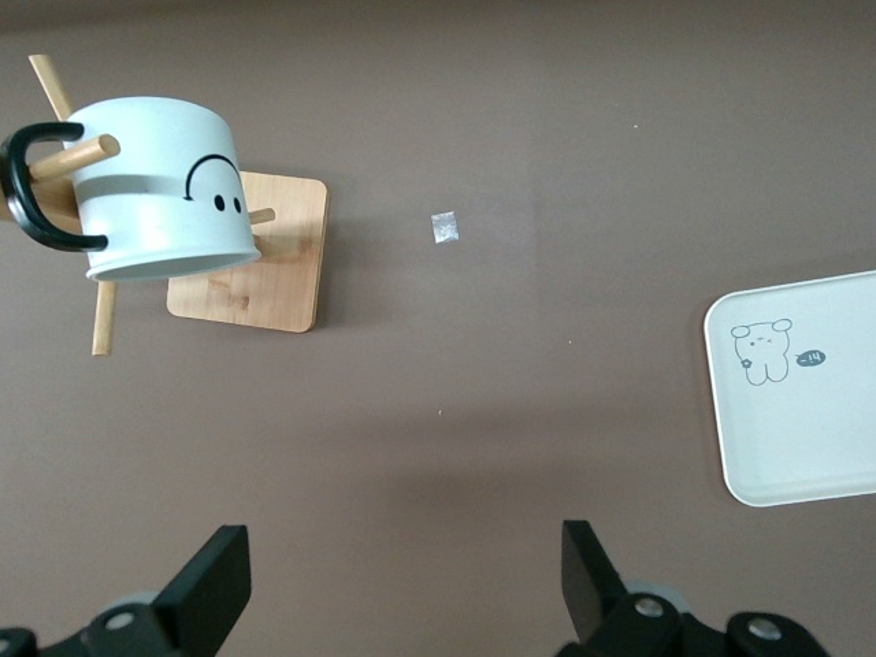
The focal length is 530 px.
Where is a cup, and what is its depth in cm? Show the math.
Location: (162, 205)
Opposite edges: (16, 219), (237, 167)
Apparent span = sqrt((237 - 16)^2 + (219 - 167)^2) = 227 px
Physical span ≈ 11.3 cm
Distance from the camera = focal length * physical span / apparent span = 530 * 11.3 / 227 = 26.4 cm
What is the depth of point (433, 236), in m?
0.554
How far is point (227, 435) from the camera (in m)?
0.580
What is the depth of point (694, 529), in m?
0.545
